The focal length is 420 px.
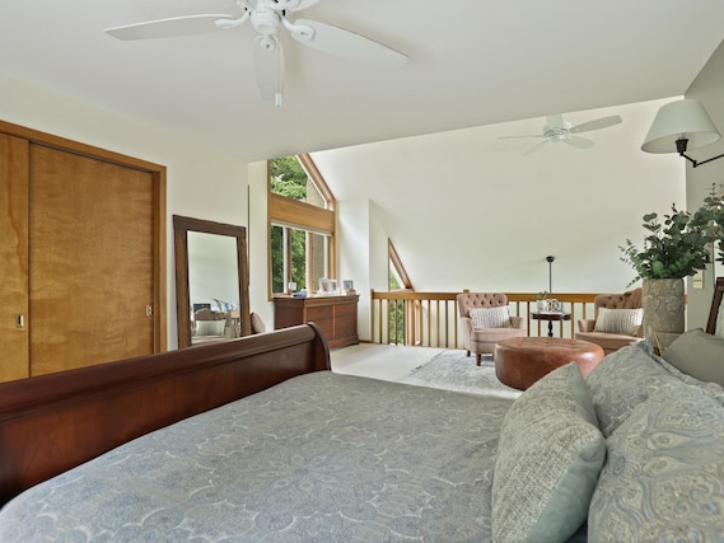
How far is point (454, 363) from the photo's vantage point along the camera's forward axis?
16.9 feet

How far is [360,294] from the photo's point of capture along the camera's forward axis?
6805 mm

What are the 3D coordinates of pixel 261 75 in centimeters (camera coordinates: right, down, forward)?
(-51, -100, 213)

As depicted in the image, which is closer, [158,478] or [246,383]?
[158,478]

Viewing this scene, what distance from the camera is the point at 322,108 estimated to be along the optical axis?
2958 millimetres

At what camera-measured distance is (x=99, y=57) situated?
2336 millimetres

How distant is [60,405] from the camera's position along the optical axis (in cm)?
132

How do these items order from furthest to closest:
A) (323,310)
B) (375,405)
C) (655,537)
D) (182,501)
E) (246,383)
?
(323,310) > (246,383) > (375,405) > (182,501) > (655,537)

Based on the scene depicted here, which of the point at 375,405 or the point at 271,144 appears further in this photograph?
the point at 271,144

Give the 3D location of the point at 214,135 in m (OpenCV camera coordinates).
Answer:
(-1.24, -1.15, 3.54)

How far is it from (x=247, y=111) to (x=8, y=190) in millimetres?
1509

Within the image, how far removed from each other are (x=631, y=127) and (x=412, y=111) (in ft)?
10.6

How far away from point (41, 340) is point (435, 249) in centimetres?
558

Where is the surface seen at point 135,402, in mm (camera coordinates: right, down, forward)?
(-823, 477, 1543)

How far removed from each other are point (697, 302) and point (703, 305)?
10 cm

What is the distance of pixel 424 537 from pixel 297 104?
272 cm

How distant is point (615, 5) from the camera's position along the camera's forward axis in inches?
71.2

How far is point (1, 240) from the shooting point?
247cm

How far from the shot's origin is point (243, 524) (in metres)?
0.90

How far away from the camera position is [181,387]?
1.73 m

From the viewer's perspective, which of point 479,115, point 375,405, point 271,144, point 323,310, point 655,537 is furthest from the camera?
point 323,310

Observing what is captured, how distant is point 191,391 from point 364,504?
3.55ft

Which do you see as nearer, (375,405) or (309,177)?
(375,405)
